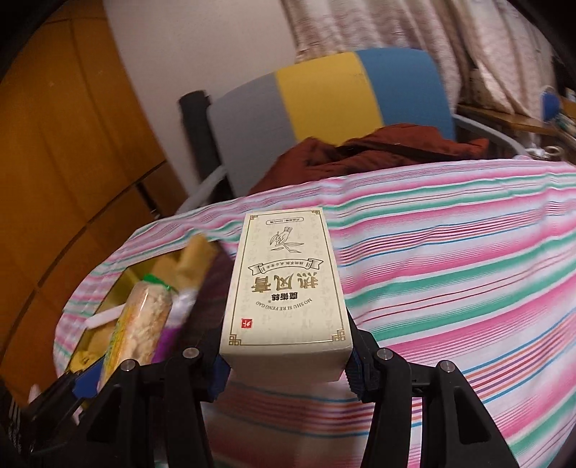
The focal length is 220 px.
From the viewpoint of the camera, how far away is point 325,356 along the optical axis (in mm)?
79

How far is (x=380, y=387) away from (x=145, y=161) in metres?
1.415

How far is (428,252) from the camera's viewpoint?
0.204 meters

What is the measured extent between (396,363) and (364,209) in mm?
264

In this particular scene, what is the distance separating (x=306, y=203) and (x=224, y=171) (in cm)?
74.5

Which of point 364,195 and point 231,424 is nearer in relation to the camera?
point 231,424

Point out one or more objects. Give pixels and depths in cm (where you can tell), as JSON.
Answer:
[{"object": "wooden cabinet", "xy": [53, 161]}, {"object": "tray", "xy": [133, 277], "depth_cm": 36.9}, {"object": "snack packet", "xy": [138, 320], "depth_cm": 11.9}, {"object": "cream carton box", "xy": [286, 284], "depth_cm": 10.0}]

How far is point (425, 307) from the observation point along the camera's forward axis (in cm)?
16.2

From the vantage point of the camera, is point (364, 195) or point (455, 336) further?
point (364, 195)

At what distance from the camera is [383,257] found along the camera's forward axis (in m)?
0.224

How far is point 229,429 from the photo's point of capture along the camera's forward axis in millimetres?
135

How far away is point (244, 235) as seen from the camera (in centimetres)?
12.6

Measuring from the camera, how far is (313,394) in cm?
14.4

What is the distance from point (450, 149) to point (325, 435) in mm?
616

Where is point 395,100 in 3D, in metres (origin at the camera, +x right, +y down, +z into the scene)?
(0.448, -0.620, 0.670)

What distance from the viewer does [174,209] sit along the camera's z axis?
1.241m

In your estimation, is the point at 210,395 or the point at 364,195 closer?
the point at 210,395

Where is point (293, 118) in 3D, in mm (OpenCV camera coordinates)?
(28, -550, 802)
